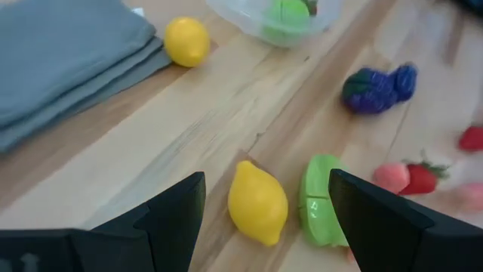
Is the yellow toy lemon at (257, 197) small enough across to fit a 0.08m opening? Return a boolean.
True
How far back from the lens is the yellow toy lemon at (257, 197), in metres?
~0.169m
